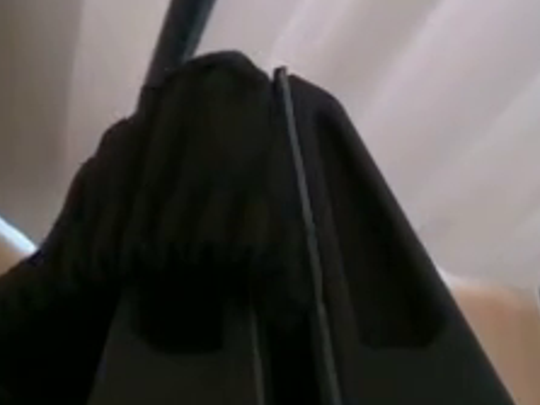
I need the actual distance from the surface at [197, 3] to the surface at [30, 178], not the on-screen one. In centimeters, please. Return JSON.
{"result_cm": 93.6}
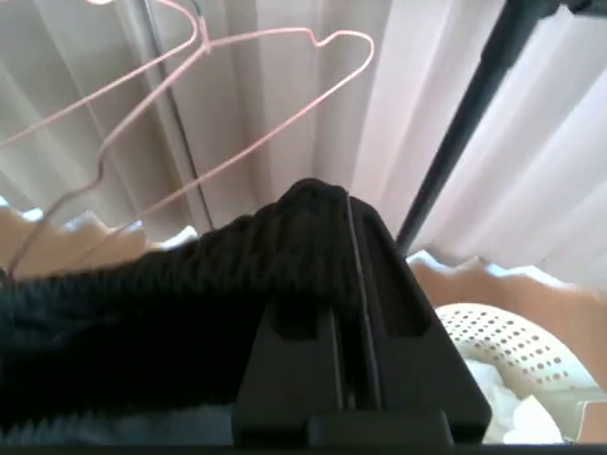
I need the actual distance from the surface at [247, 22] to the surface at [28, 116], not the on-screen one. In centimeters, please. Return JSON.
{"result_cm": 61.9}
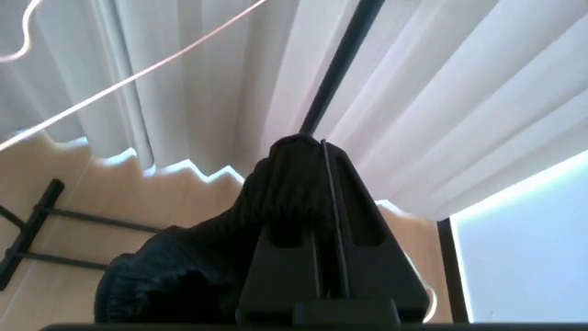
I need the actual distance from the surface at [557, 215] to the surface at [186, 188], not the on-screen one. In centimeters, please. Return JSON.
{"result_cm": 140.3}
